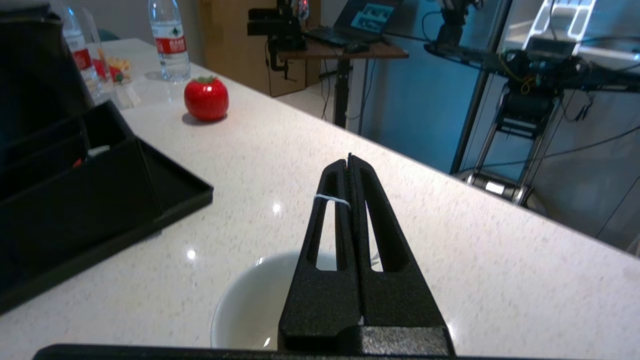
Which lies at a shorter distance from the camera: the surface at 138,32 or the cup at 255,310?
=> The cup at 255,310.
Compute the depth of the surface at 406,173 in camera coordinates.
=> 44.4 cm.
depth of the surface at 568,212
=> 128.2 cm.
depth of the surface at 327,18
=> 298.5 cm.
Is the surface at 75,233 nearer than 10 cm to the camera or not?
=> Nope.
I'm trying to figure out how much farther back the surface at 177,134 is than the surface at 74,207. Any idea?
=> 25.3 cm.
